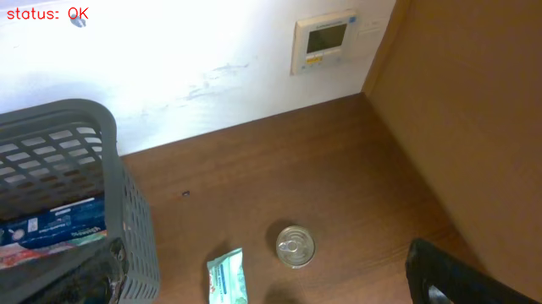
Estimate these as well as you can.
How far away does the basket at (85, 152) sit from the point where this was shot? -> 44 cm.
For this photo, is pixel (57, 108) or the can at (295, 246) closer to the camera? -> Pixel (57, 108).
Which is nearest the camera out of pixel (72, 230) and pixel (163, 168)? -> Pixel (72, 230).
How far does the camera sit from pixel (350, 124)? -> 72 cm.
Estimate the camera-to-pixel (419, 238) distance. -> 57 cm.
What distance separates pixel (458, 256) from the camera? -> 55 cm.
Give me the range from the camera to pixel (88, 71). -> 45 cm.
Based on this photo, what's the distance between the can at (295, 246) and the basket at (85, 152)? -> 40 cm.
